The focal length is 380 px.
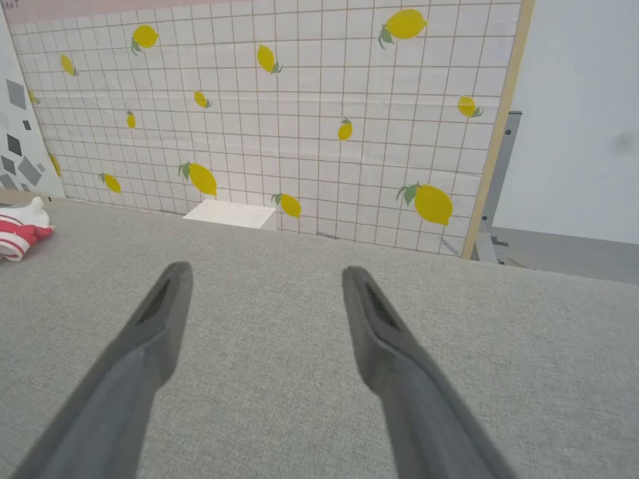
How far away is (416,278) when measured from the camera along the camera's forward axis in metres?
0.381

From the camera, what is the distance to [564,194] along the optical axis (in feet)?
3.287

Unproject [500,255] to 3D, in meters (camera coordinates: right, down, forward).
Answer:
(0.404, 0.036, 0.938)

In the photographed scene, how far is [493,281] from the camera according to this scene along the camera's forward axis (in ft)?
1.272

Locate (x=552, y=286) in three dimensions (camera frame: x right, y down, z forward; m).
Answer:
(0.212, 0.043, 0.388)

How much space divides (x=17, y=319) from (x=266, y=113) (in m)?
0.706

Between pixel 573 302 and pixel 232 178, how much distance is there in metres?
0.792

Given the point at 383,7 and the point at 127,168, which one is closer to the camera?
the point at 383,7

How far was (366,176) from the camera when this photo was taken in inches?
35.35

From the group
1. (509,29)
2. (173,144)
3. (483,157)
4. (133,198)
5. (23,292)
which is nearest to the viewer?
(23,292)

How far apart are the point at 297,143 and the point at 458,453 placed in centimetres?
87.4

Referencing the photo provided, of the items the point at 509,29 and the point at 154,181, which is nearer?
the point at 509,29

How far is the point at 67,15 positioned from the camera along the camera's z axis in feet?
2.817

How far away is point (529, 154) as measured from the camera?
975 mm

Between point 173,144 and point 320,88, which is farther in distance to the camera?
point 173,144

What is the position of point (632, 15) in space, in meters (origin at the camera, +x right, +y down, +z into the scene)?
(0.601, -0.434, 0.807)

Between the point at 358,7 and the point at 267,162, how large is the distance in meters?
0.378

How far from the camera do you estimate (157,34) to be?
0.838 meters

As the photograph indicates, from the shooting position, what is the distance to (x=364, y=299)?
9.6 centimetres

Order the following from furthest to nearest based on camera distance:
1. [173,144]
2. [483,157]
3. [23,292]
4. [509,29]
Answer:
[173,144] > [483,157] > [509,29] > [23,292]

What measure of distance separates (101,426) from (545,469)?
0.245 metres

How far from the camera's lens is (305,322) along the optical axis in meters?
0.310

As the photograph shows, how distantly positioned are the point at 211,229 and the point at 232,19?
0.573m
